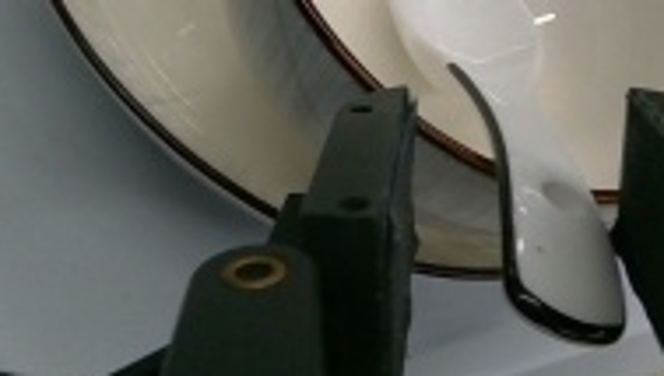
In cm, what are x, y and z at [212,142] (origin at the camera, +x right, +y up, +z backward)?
(-2.4, 1.0, -16.4)

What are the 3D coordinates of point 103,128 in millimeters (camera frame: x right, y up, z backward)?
(-48, 13, -170)

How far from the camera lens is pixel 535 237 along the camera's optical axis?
0.090 m

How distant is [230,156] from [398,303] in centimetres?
8.5

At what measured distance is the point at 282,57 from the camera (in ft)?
0.404

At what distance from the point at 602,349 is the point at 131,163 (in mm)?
125

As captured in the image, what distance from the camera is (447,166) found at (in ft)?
0.332

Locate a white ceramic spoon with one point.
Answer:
(472, 26)

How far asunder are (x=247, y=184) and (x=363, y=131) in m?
0.063

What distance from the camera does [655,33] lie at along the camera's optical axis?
0.167 metres

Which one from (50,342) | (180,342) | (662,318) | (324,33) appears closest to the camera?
(180,342)

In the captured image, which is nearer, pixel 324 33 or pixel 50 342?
pixel 324 33

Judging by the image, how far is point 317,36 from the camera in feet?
0.364

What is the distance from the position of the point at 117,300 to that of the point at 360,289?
92mm

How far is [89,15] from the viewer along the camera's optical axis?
15.3 centimetres

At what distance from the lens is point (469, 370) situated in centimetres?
17.9

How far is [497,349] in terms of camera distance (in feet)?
0.603

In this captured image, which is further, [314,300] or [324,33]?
[324,33]
